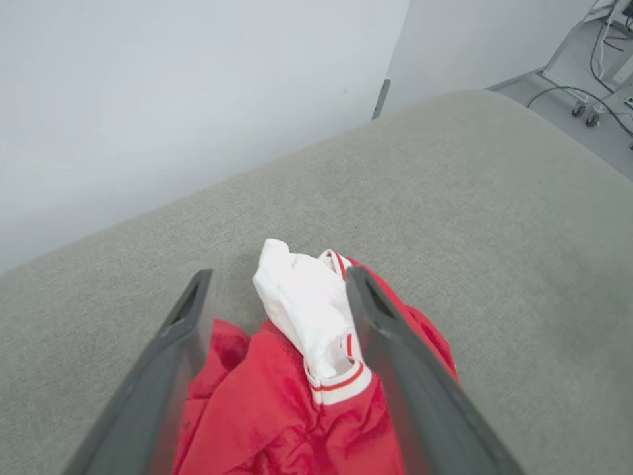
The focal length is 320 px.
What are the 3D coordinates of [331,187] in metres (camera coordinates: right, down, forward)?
(0.018, -0.064, 0.413)

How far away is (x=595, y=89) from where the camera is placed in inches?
53.79

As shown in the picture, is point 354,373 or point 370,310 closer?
point 370,310

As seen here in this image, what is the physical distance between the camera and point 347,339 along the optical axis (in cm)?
23.5

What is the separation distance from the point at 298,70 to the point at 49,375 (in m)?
0.470

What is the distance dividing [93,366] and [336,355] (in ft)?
0.676

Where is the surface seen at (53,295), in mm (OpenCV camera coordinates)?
(-251, 56, 284)

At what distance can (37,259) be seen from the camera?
301 mm

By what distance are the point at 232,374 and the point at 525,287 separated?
328 mm

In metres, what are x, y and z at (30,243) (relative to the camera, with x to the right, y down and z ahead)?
(-0.396, 0.009, 0.405)

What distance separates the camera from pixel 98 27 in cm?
28.4

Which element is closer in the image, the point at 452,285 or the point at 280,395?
the point at 280,395

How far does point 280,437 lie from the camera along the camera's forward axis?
213 mm

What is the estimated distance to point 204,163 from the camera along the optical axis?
494 mm

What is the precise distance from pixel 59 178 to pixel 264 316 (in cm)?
31.9

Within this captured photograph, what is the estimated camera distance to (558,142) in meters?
0.556

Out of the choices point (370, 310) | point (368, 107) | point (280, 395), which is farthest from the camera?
point (368, 107)

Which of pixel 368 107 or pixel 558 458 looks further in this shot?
pixel 368 107

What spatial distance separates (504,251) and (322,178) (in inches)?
9.09

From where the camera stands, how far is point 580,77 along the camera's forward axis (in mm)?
1423

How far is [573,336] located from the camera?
357 mm

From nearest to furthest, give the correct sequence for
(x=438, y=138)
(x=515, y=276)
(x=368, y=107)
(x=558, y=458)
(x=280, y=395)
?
1. (x=280, y=395)
2. (x=558, y=458)
3. (x=515, y=276)
4. (x=438, y=138)
5. (x=368, y=107)
